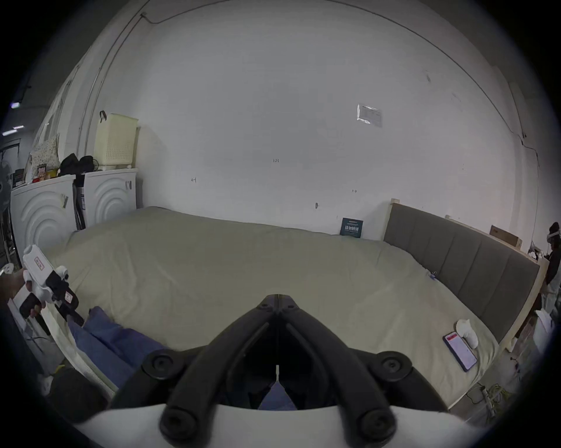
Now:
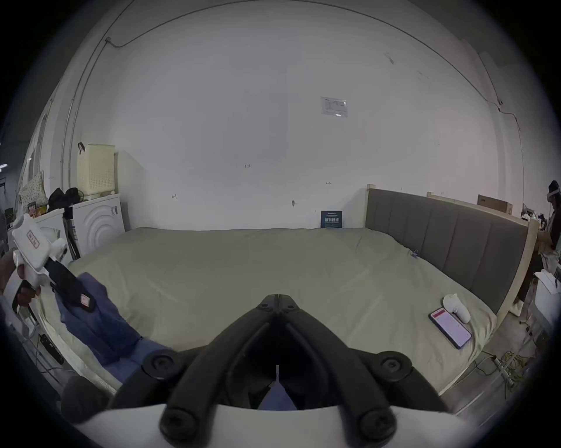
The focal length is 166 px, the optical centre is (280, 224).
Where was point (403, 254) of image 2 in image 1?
[422, 274]
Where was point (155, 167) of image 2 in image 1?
[177, 147]
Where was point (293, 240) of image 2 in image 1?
[313, 244]
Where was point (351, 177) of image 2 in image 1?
[376, 188]
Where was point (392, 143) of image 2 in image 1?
[420, 161]
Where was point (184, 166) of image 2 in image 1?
[209, 150]
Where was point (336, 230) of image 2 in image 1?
[356, 240]
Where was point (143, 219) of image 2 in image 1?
[157, 198]
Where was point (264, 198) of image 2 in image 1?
[288, 196]
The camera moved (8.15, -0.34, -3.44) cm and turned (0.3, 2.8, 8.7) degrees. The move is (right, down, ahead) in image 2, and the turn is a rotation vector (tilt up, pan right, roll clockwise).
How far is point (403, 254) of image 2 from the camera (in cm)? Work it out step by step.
In image 1: (422, 274)
Lens distortion: too large to triangulate
Depth by eye ~ 63.7 cm
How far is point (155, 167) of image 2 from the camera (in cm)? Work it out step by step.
In image 1: (177, 147)
Lens distortion: too large to triangulate
Depth by eye ~ 110.9 cm
